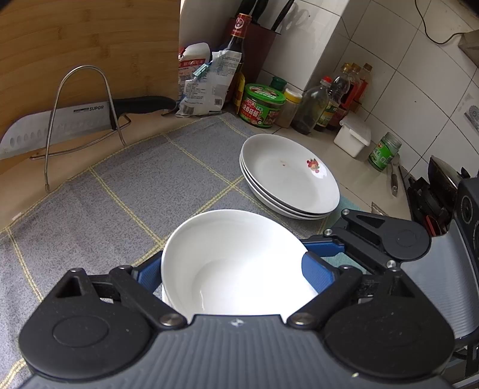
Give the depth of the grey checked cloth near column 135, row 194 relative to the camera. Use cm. 26.9 cm
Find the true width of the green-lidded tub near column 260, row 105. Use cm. 9.0 cm
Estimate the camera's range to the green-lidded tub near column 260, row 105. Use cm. 46.3 cm
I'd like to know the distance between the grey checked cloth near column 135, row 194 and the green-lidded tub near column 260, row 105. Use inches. 13.3 in
